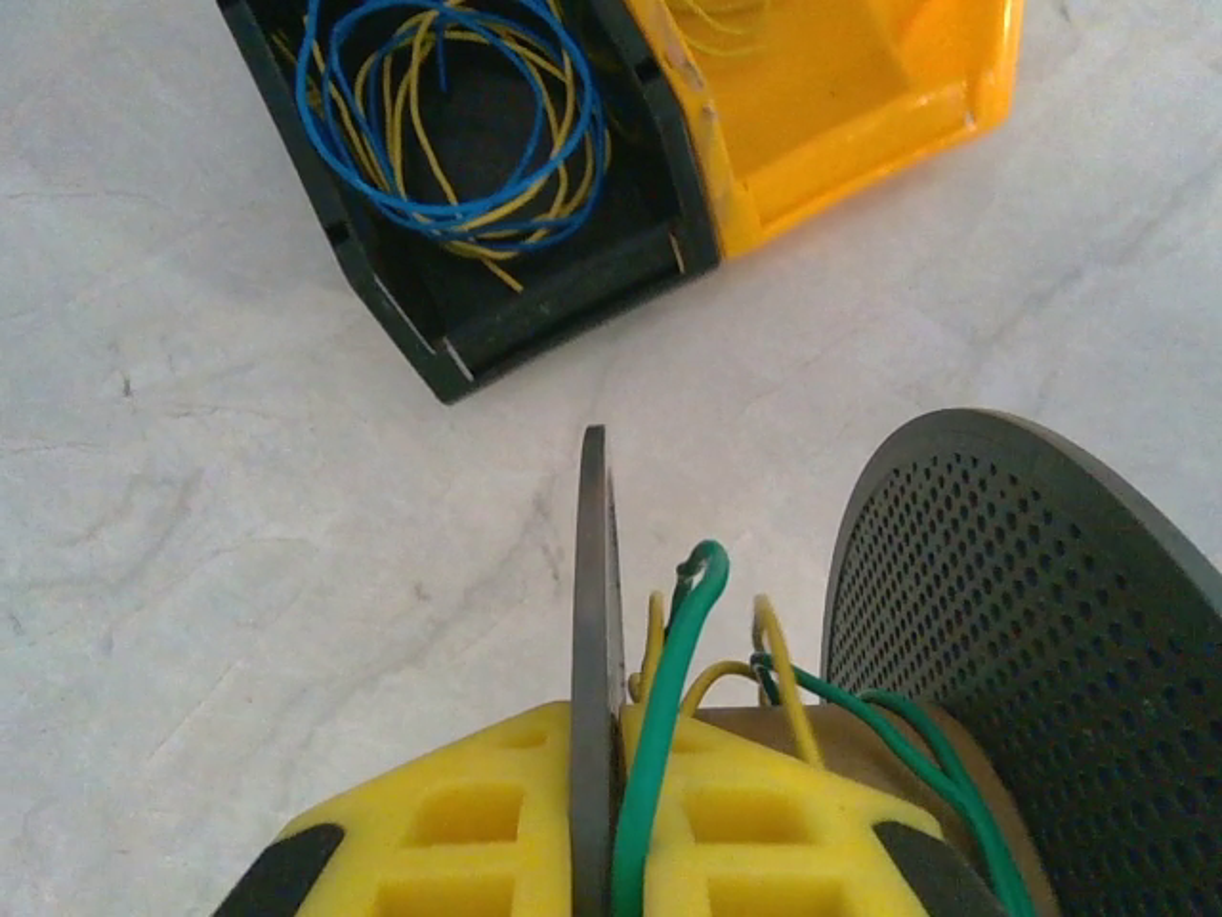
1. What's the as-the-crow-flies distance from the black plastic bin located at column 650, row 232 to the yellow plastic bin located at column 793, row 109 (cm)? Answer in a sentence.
The black plastic bin located at column 650, row 232 and the yellow plastic bin located at column 793, row 109 sit about 9.8 centimeters from each other.
